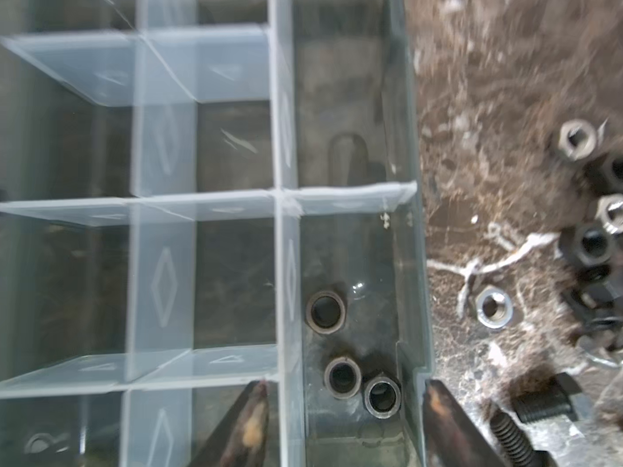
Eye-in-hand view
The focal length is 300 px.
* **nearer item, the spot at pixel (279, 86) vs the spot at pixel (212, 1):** the spot at pixel (279, 86)
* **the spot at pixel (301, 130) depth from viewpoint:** 19.4 centimetres
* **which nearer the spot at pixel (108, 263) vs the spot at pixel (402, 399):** the spot at pixel (402, 399)
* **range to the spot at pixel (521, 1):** 18.9 centimetres
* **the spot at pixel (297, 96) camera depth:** 19.7 centimetres
